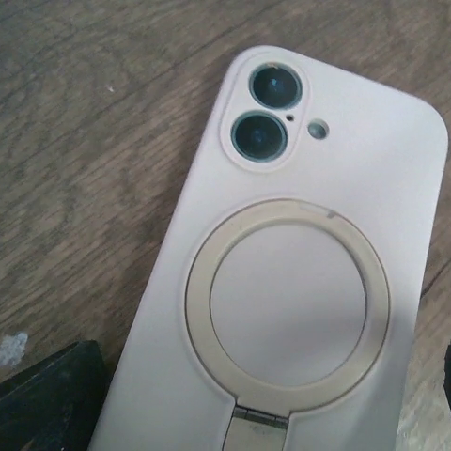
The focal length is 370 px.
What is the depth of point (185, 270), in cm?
9.7
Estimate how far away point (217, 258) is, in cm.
9.9
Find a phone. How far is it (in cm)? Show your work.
Location: (271, 337)
Opposite edges: (164, 241), (413, 328)
Span in pixels = √((413 − 164)² + (328 − 241)²) = 264 px
Actual span ≈ 7.4 cm
Depth = focal length × actual span / span in pixels = 370 × 7.4 / 264 = 10.4 cm
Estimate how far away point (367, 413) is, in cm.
9.8
